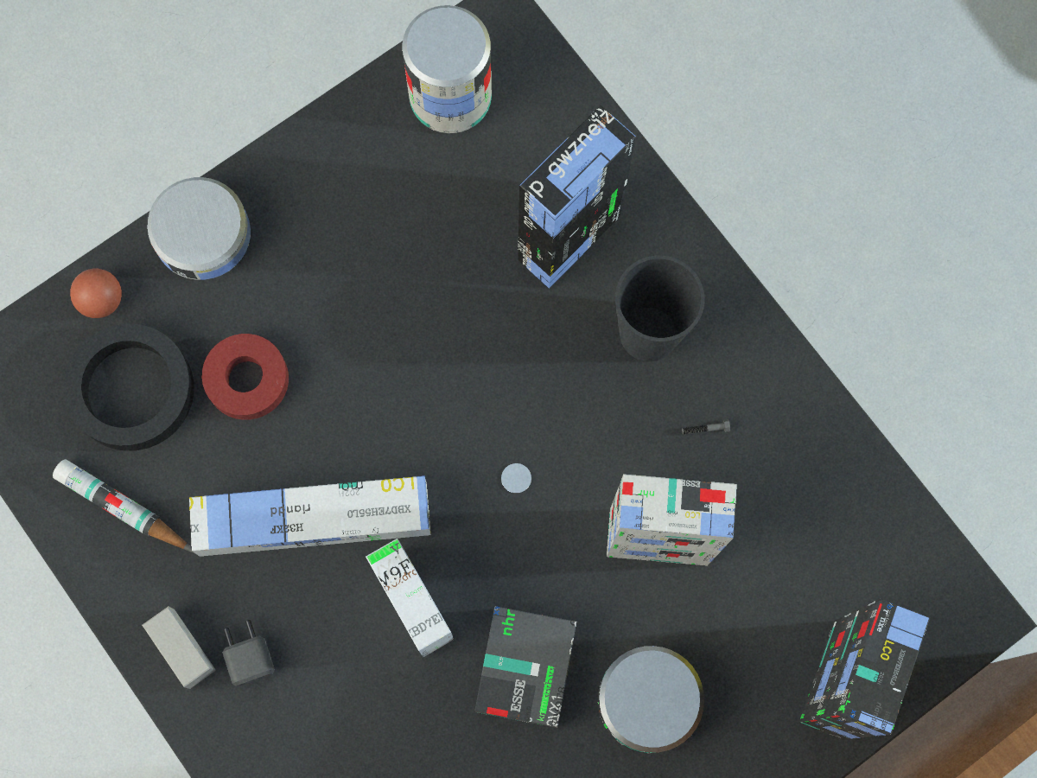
the box at (865, 671) camera distance (metres) = 1.20
the cup at (657, 306) camera distance (metres) = 1.43
the block at (179, 647) camera distance (metres) = 1.35
the spot at (518, 693) camera distance (metres) = 1.34
the spot at (249, 82) camera distance (metres) = 2.45
the spot at (487, 510) camera distance (metres) = 1.40
the spot at (658, 349) camera depth (metres) = 1.37
the spot at (557, 557) observed depth (metres) = 1.39
